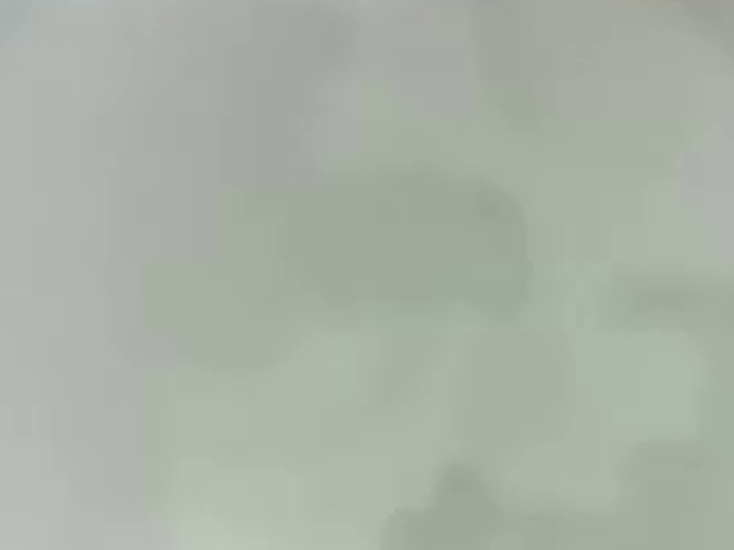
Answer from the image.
**Question:** Camera-to-surface at [508, 342] range? (in cm) Roughly is fine. Leave out the unit.
**Answer:** 25

**Question:** Judge whether the surface at [492, 523] lies more than 34 cm away from the camera.
**Answer:** nope

**Question:** From the camera, how far is the surface at [644, 91]? (in cm) Roughly is fine. Leave out the unit.
**Answer:** 27

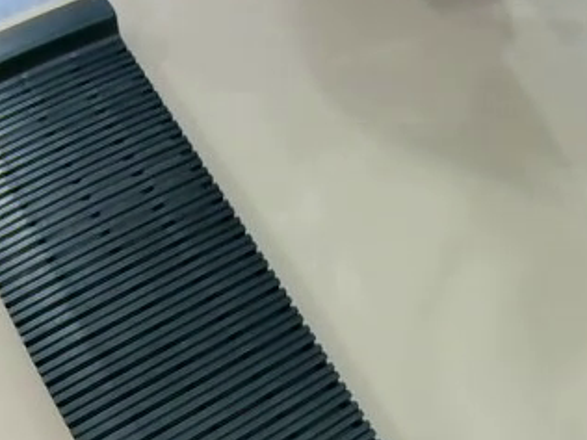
**Question:** Camera-to-surface at [552, 75] range? (in cm) Roughly is fine. Leave out the unit.
**Answer:** 66

**Question:** Judge whether the surface at [169, 84] lies more than 70 cm away from the camera.
**Answer:** nope

**Question:** From the camera, how far is the surface at [463, 181]? (in cm) Roughly is fine. Leave out the unit.
**Answer:** 58

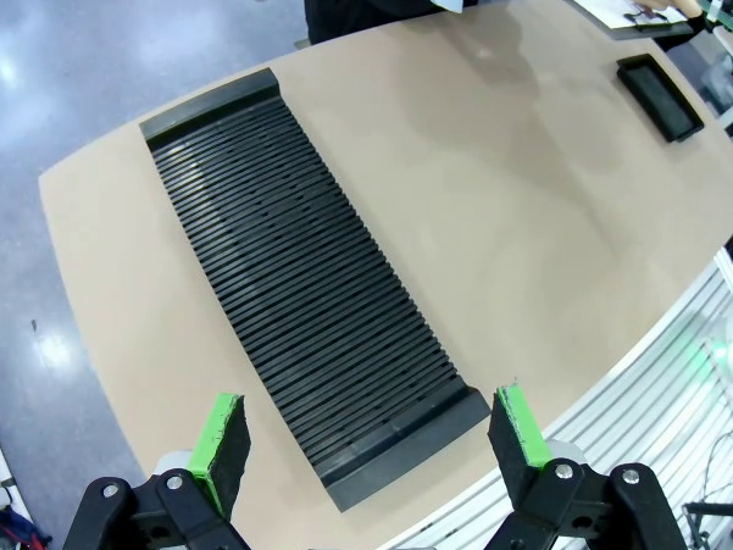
**Question:** Camera-to-surface at [706, 96] range? (in cm) Roughly is fine. Leave out the unit.
**Answer:** 145

**Question:** Judge whether the black slotted rack at [305, 309] lies more than 21 cm away from the camera.
**Answer:** yep

**Question:** From the camera, how far is the surface at [704, 151]? (in cm) Roughly is fine. Leave out the unit.
**Answer:** 67

